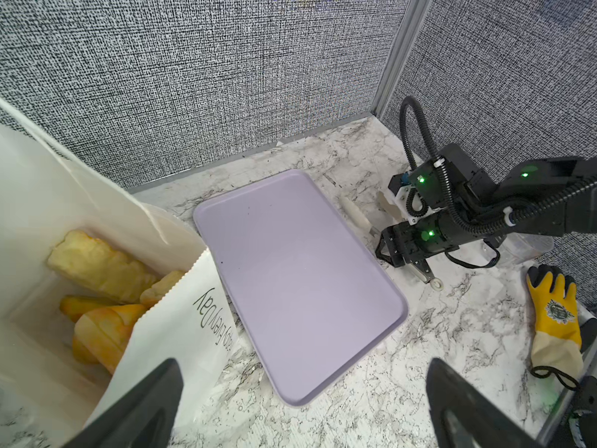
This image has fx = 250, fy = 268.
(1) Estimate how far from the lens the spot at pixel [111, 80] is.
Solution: Approx. 40.5 cm.
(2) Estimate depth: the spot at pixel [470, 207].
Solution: Approx. 31.6 cm.
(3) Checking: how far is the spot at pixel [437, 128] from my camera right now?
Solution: Approx. 70.2 cm.
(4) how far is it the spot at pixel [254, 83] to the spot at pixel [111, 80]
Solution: Approx. 25.8 cm.
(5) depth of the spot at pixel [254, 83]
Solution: Approx. 54.6 cm.
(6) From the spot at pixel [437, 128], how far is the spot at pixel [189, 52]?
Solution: Approx. 63.7 cm.
